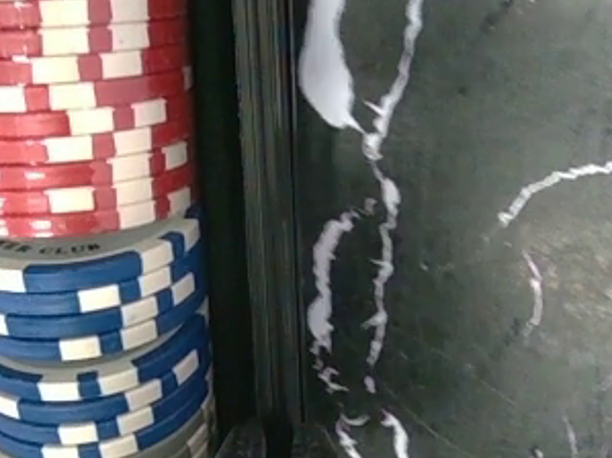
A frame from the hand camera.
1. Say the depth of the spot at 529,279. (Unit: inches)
6.5
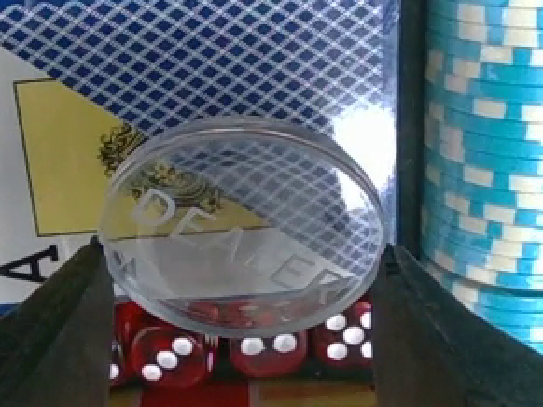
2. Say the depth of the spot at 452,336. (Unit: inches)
3.9
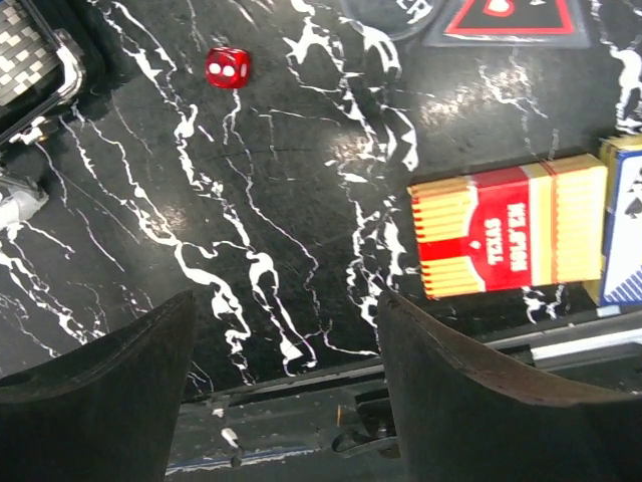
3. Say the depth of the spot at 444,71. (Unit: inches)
8.7
